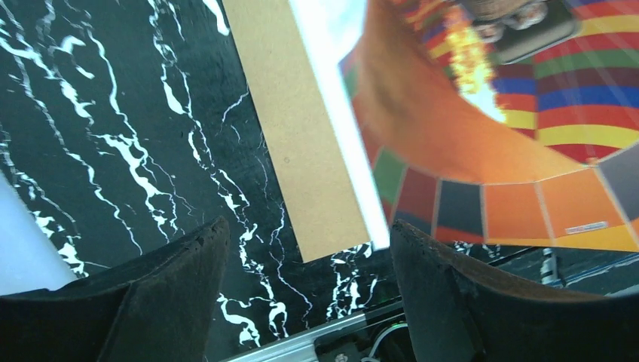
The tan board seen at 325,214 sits 17.4 centimetres from the gripper's fingertips.
